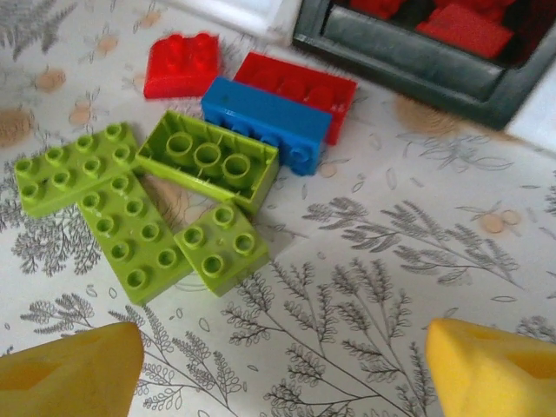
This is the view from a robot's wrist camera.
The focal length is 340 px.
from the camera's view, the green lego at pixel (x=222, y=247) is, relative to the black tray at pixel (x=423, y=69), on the left.
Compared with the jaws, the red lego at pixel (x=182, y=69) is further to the left in the image.
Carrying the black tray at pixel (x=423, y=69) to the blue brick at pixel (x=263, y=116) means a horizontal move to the left in the frame.
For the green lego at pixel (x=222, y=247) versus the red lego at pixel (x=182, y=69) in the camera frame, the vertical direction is down.
